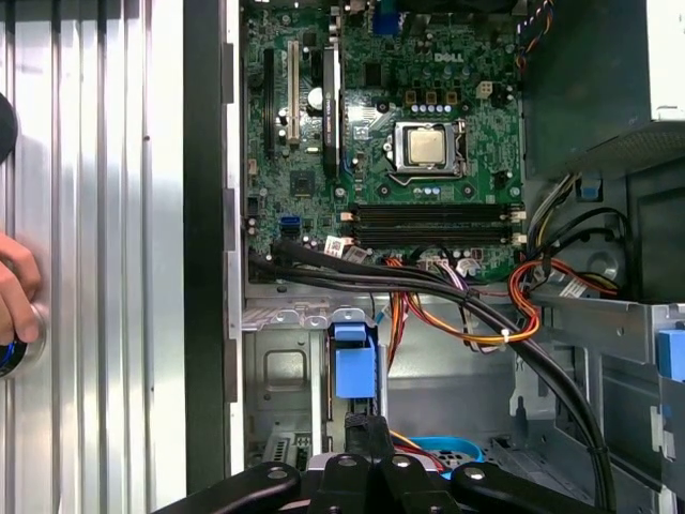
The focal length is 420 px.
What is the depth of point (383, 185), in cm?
37.2
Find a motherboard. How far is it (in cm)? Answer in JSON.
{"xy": [383, 118], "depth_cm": 37.5}
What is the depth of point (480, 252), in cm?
36.9
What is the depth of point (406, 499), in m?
0.088
